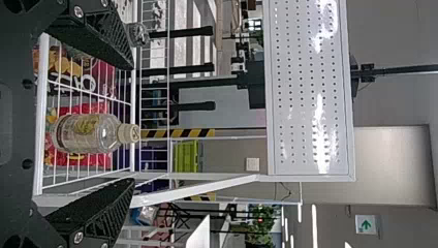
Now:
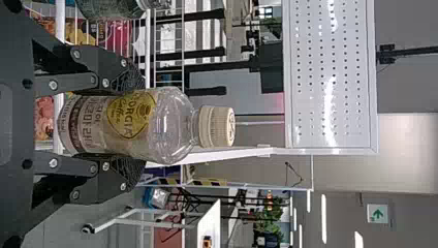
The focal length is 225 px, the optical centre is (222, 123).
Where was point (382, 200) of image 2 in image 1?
[370, 212]
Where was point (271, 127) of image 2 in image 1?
[259, 140]
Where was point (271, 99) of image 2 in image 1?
[259, 114]
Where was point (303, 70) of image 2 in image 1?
[283, 100]
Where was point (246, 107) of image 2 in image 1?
[235, 122]
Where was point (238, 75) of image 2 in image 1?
[226, 92]
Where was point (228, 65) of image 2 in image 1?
[216, 82]
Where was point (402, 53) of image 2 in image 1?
[381, 72]
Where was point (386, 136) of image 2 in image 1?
[371, 149]
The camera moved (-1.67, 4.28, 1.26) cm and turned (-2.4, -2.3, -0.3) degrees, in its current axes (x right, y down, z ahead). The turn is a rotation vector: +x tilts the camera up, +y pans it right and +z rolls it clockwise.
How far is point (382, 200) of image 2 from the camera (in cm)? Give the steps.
In image 1: (370, 212)
Lens distortion: small
With the camera's turn undone = (370, 212) rotated by (2.4, 2.3, 0.3) degrees = (380, 204)
Disparity in y = 204 − 200 = 4 px, too small to triangulate
Estimated depth ≈ 267.5 cm
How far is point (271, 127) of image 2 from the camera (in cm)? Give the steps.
In image 1: (259, 140)
Lens distortion: small
With the camera's turn undone = (259, 140) rotated by (2.4, 2.3, 0.3) degrees = (268, 131)
Disparity in y = 131 − 127 = 4 px, too small to triangulate
Estimated depth ≈ 212.0 cm
